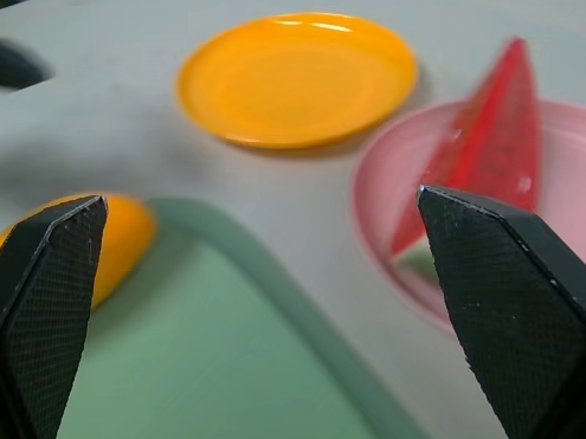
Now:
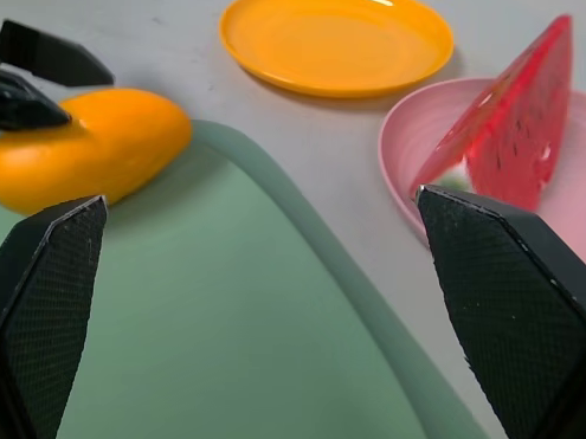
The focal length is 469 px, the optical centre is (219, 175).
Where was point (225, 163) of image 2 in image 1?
[196, 245]
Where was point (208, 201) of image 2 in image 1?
[183, 293]
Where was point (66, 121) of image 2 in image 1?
hidden
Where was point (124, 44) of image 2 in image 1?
[85, 122]
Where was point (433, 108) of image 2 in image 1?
[403, 144]
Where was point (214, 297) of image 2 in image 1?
[199, 407]
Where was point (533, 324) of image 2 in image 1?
on the gripper
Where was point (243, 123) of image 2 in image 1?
[211, 193]
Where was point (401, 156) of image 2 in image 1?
[376, 207]
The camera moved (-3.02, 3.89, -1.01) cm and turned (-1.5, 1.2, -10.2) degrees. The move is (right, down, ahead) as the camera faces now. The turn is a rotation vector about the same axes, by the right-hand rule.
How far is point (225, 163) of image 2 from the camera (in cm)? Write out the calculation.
Same point in image 1: (196, 245)
Lens distortion: small
With the camera's turn undone = (196, 245) rotated by (1.5, -1.2, 10.2) degrees = (175, 227)
Disparity in y = 227 - 163 = 64 px
Pixels from centre = 227 - 175 = 52 px
Depth = (focal length · move down - pixels from centre · move ahead) / disparity = (469 · 3.89 - 52 · (-1.01)) / 64 = (1824.41 - (-52.52)) / 64 = 1876.93 / 64 = 29.3 cm
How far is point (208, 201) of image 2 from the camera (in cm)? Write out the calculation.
Same point in image 1: (183, 293)
Lens distortion: small
With the camera's turn undone = (183, 293) rotated by (1.5, -1.2, 10.2) degrees = (154, 271)
Disparity in y = 271 - 201 = 70 px
Pixels from centre = 271 - 175 = 96 px
Depth = (focal length · move down - pixels from centre · move ahead) / disparity = (469 · 3.89 - 96 · (-1.01)) / 70 = (1824.41 - (-96.96)) / 70 = 1921.37 / 70 = 27.4 cm
